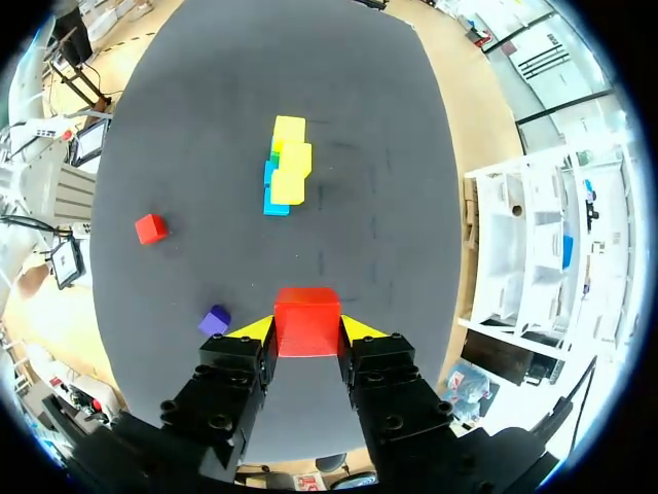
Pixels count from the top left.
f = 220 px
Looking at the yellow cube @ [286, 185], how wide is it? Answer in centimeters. roughly 3.1 centimeters
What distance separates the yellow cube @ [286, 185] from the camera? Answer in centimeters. roughly 20.1 centimeters
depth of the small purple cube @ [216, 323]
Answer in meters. roughly 0.237 meters
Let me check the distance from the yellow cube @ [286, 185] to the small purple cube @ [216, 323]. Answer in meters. roughly 0.186 meters
